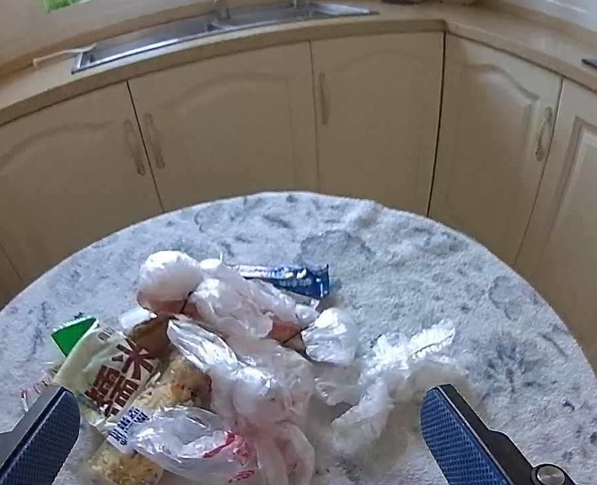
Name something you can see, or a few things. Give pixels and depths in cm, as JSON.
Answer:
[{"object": "blue wrapper", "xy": [290, 280], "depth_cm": 32.0}]

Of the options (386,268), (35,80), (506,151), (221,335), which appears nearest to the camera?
(221,335)

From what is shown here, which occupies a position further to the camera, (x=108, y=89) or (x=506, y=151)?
(x=506, y=151)

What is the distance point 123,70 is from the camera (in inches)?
27.81

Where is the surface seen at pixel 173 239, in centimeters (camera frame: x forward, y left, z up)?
(38.9, 12.0, 0.4)

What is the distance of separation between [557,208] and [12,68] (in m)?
1.531

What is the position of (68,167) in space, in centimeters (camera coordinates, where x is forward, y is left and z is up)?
(76.8, 48.1, 16.6)

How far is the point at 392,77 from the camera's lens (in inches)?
38.14

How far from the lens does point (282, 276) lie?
0.323 m

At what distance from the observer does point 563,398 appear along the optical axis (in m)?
0.231

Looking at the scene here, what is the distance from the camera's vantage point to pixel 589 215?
740 millimetres

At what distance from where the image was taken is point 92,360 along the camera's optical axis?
0.765 feet

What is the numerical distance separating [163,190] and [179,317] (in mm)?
683

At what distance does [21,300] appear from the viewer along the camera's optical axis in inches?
13.07

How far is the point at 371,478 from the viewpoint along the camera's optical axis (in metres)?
0.208

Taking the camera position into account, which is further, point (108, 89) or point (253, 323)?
point (108, 89)

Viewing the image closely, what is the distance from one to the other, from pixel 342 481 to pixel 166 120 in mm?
778

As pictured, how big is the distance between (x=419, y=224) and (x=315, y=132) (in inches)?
25.31
